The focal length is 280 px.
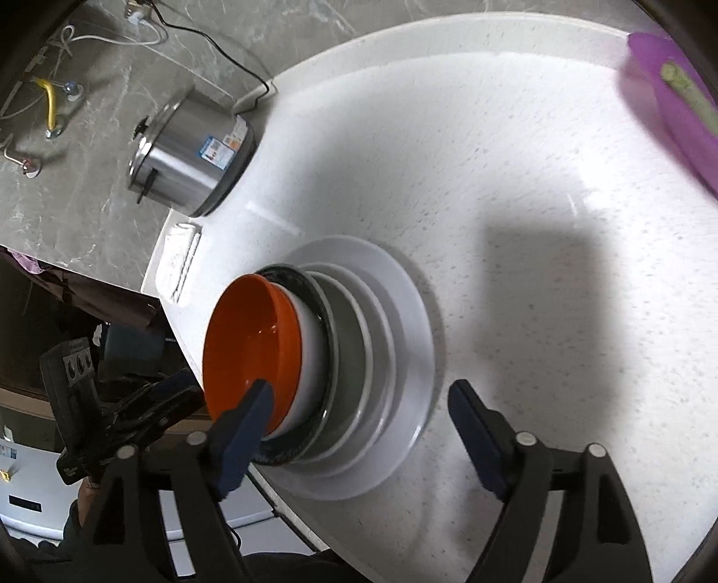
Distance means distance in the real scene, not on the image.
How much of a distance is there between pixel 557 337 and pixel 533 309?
0.02m

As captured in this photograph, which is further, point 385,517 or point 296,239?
point 296,239

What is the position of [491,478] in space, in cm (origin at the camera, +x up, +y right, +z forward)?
(-5.2, 4.0, 6.6)

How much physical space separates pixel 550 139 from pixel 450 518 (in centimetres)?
29.5

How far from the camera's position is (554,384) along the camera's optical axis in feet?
0.42

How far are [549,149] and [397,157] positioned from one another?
14.3cm

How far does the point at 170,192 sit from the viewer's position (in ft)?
1.26

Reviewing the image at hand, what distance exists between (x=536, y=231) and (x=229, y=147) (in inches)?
19.14

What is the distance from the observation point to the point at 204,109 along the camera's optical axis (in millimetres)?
331

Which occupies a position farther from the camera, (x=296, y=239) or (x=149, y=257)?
(x=149, y=257)

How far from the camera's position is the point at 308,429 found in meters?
0.15

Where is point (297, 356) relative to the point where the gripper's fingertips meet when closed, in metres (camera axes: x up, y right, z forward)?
(0.012, -0.034, 0.011)

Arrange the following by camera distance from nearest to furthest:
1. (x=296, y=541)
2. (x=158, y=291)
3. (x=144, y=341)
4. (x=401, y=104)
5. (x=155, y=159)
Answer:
(x=296, y=541) < (x=401, y=104) < (x=155, y=159) < (x=158, y=291) < (x=144, y=341)

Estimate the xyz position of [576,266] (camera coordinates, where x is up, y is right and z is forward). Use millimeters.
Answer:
(27, 136, 132)

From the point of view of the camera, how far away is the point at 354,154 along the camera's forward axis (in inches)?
10.71

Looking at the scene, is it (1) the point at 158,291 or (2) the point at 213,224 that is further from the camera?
(1) the point at 158,291

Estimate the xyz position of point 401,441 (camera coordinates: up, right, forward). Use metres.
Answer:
(-0.079, 0.025, 0.152)

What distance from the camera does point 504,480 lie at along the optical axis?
58 mm

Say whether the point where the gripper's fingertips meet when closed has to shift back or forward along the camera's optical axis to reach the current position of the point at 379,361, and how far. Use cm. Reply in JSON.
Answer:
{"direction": "forward", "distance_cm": 3.6}

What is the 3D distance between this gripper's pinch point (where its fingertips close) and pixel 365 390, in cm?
3.3

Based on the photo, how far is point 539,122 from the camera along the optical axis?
158 mm

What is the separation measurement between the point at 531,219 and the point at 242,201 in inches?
16.41

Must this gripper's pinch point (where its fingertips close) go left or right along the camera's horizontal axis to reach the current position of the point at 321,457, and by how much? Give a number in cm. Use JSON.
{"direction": "left", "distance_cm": 2.7}

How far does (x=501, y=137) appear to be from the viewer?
0.18 metres

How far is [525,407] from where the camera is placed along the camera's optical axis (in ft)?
0.44

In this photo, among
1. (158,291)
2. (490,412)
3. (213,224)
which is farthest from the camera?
(158,291)

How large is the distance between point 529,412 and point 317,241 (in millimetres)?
210
